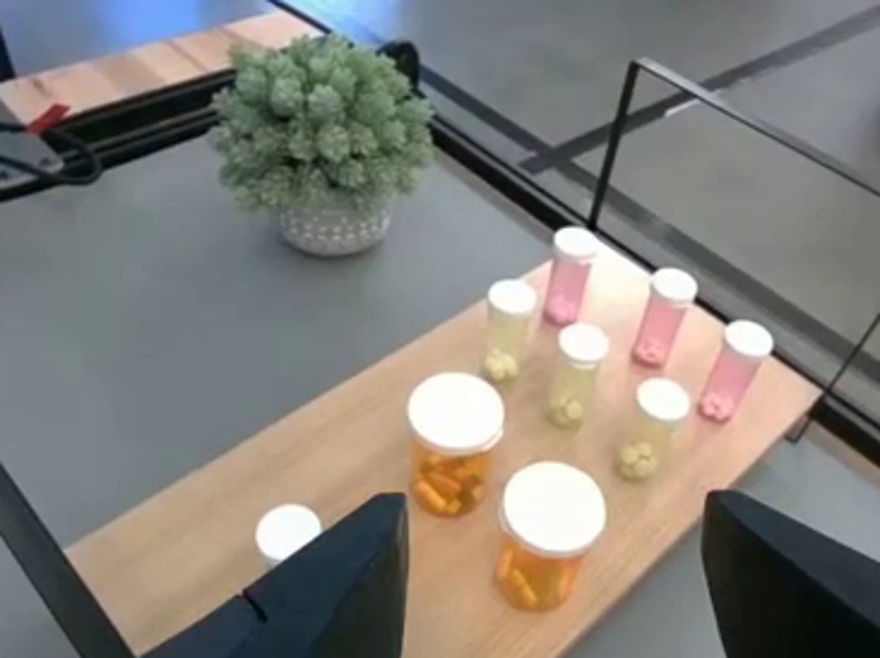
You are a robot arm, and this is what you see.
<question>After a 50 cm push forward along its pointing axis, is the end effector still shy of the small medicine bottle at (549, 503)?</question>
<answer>No</answer>
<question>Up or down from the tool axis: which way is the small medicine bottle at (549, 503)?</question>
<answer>Down</answer>
